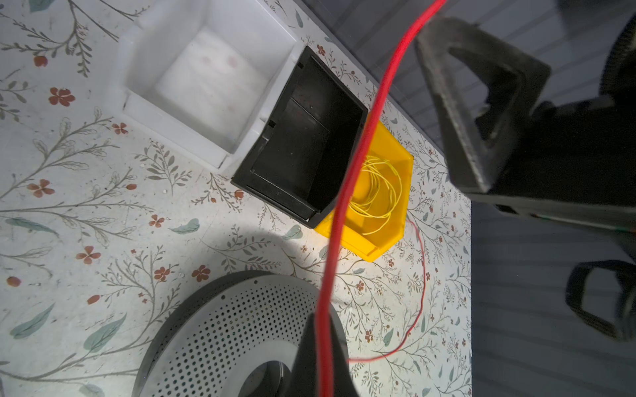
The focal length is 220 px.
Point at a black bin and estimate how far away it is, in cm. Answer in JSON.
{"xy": [292, 168], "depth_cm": 32.8}
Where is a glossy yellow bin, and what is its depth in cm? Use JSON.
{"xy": [369, 245], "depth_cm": 34.2}
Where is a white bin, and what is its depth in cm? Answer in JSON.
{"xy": [206, 60], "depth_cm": 28.1}
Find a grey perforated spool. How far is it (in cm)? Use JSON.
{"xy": [243, 330], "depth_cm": 19.7}
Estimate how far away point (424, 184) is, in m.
0.547
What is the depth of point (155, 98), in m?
0.242
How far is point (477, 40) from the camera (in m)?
0.100
